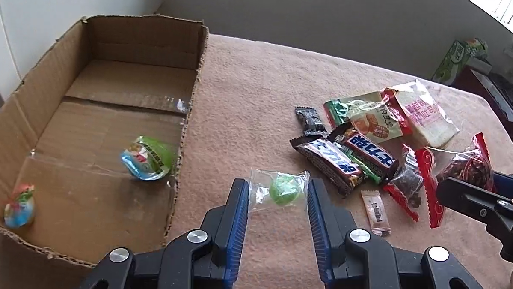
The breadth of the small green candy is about 0.6 inches.
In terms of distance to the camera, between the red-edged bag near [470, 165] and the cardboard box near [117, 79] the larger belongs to the cardboard box.
